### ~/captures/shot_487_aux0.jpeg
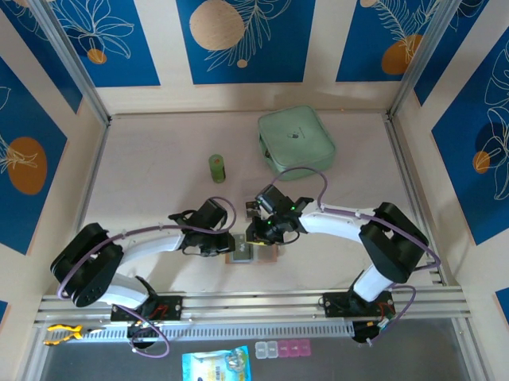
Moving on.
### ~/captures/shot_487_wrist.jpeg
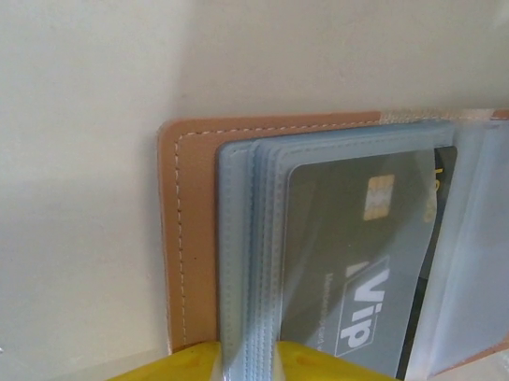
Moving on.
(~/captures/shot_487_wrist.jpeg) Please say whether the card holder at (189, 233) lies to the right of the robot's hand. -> no
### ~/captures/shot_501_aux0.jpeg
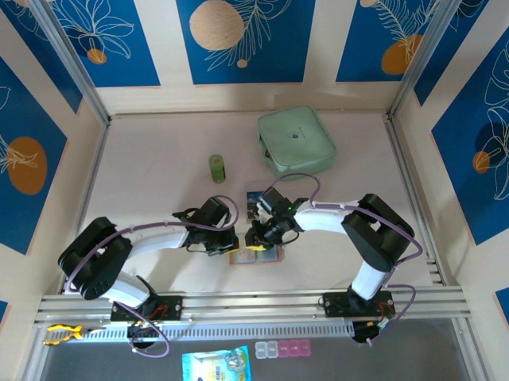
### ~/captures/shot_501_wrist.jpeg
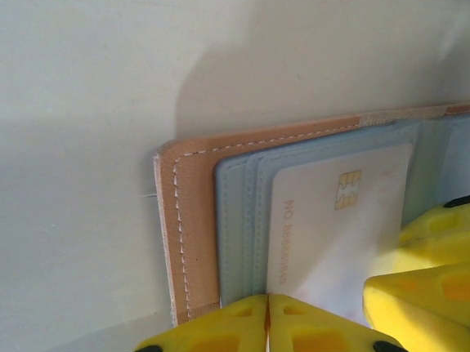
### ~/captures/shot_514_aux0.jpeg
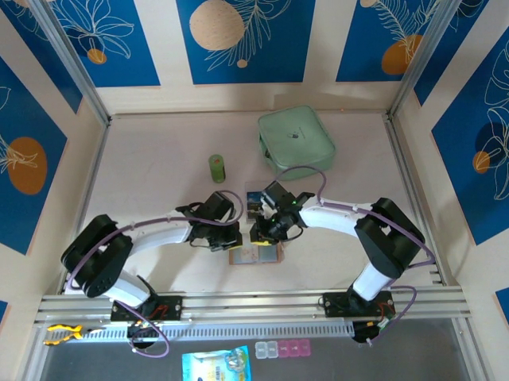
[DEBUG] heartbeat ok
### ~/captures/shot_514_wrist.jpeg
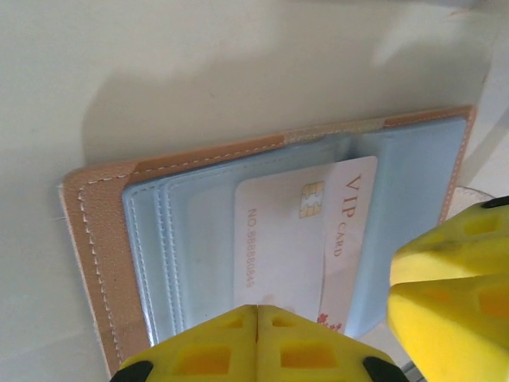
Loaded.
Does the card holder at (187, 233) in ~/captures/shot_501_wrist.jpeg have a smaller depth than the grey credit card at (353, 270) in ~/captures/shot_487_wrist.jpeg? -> yes
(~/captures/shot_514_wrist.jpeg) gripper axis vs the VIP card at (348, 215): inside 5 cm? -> yes
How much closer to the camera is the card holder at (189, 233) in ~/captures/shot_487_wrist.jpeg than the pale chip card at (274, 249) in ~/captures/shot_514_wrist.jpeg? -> 3 cm
